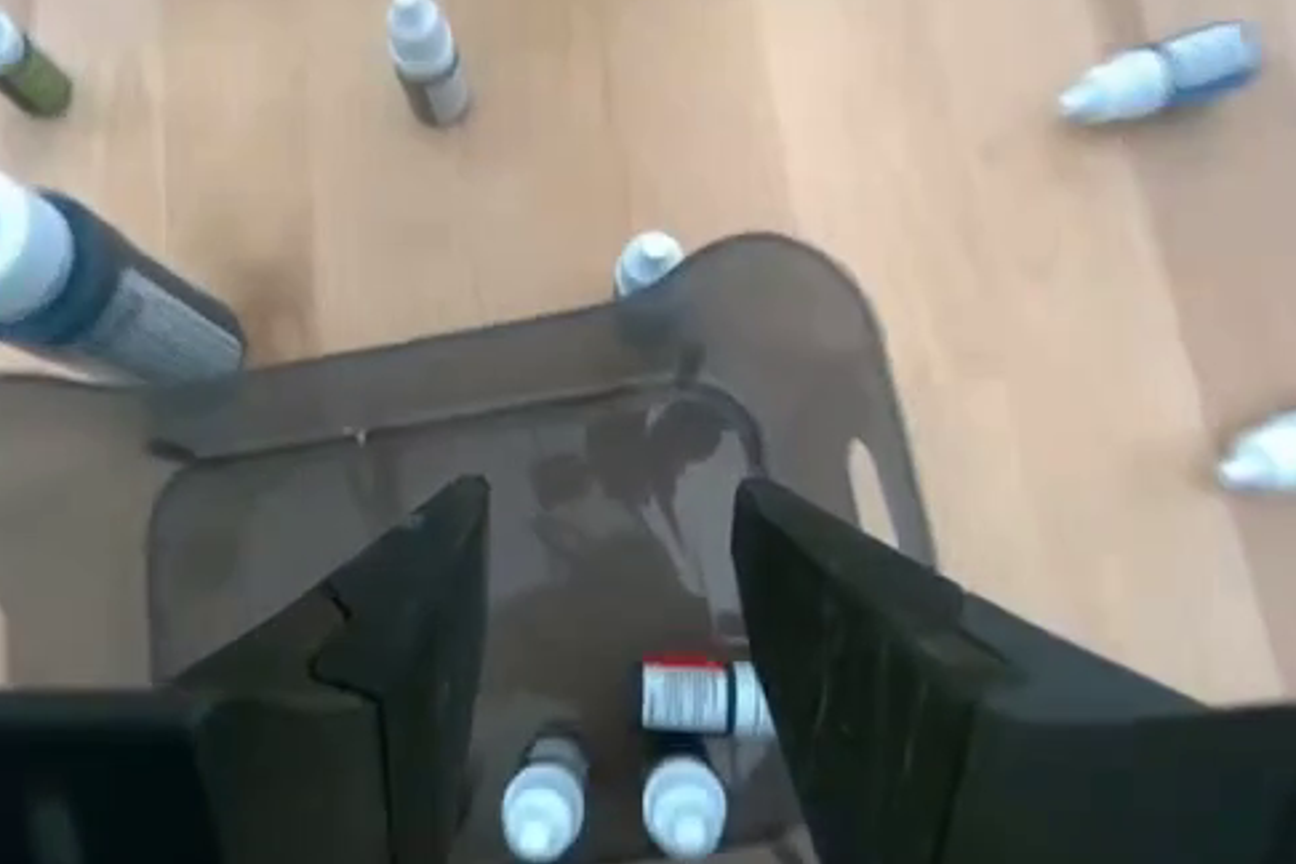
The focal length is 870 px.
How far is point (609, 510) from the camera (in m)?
0.236
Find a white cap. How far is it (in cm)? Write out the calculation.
Position in the image: (681, 790)
Opposite edges: (644, 806), (726, 806)
Apparent span = 726 - 644 = 82 px
Actual span ≈ 1.7 cm
Depth = focal length · actual span / apparent span = 870 · 1.7 / 82 = 18.0 cm
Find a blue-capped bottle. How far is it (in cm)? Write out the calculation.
Position in the image: (46, 278)
Opposite edges: (12, 342), (64, 196)
Apparent span = √((64 - 12)² + (342 - 196)²) = 155 px
Actual span ≈ 3.3 cm
Depth = focal length · actual span / apparent span = 870 · 3.3 / 155 = 18.5 cm
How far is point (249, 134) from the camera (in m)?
0.273
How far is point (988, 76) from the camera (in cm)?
25.1
